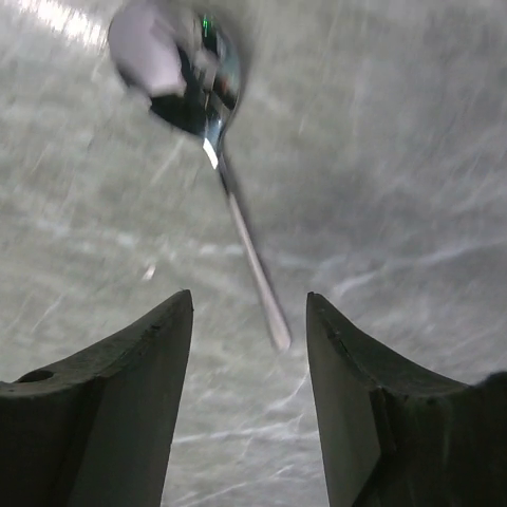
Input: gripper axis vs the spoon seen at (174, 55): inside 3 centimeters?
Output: No
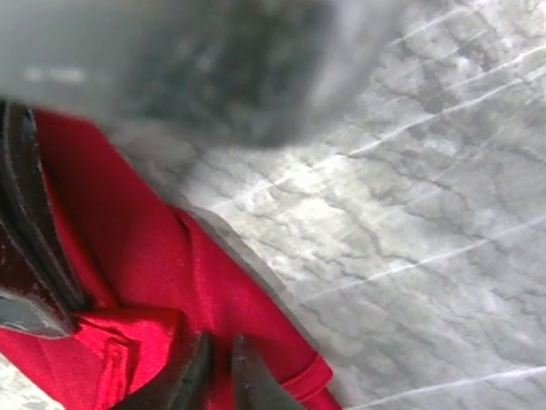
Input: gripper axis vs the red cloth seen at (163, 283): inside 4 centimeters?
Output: Yes
